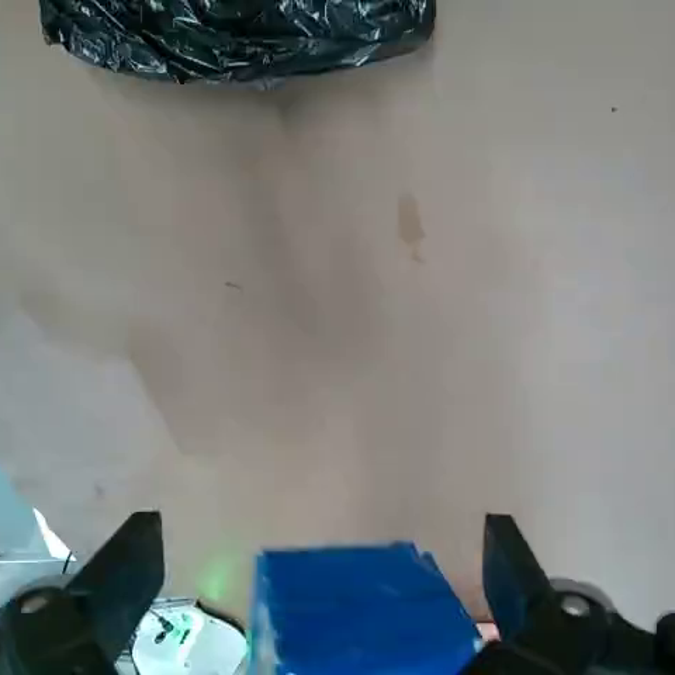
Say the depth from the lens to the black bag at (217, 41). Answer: 44.6 cm
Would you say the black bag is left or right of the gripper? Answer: left
